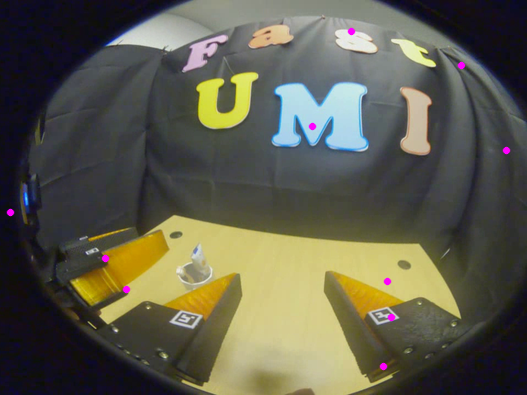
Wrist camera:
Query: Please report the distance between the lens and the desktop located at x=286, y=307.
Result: 32.9 centimeters
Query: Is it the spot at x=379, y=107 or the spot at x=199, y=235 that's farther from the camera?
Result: the spot at x=199, y=235
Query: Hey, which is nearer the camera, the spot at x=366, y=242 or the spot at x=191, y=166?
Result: the spot at x=366, y=242
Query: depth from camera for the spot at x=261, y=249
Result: 56.4 centimeters
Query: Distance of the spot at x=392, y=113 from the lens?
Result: 41.6 centimeters
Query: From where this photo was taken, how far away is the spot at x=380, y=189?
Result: 51.2 centimeters
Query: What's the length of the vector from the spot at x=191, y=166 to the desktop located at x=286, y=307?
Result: 79.4 centimeters
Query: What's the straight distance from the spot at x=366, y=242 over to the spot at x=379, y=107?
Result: 57.2 centimeters
